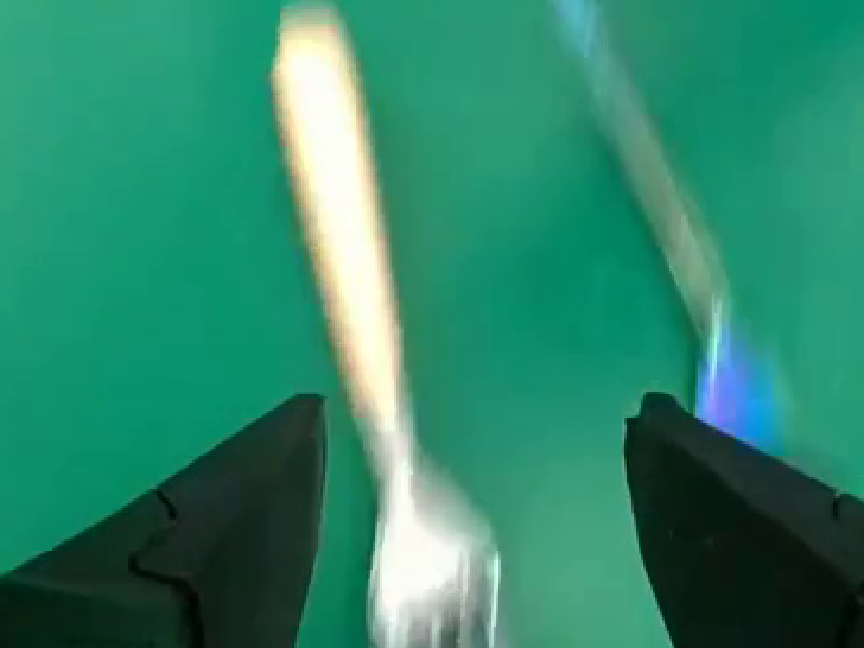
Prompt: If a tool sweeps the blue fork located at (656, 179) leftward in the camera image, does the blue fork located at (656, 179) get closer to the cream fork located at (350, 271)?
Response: yes

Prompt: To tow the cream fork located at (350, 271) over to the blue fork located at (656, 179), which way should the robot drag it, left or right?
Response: right

